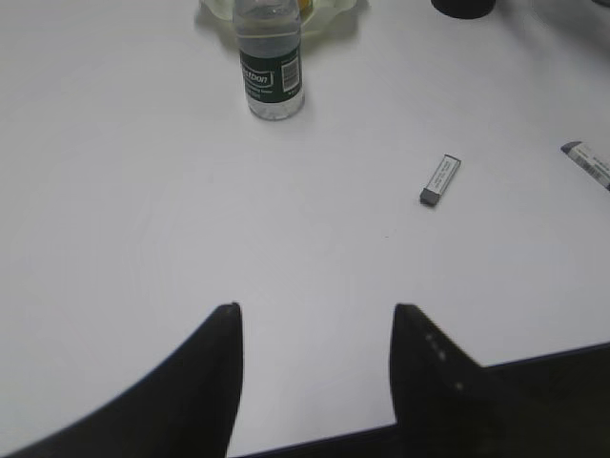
- Depth estimate for the surface at column 199, row 398, please.
- About 3.2 inches.
- The surface at column 231, row 246 — depth?
- About 15.5 inches.
- Please report the distance between the lens and the surface at column 281, row 283.
- About 14.7 inches.
- how far between the surface at column 231, row 246 and the surface at column 563, row 309
- About 10.4 inches.
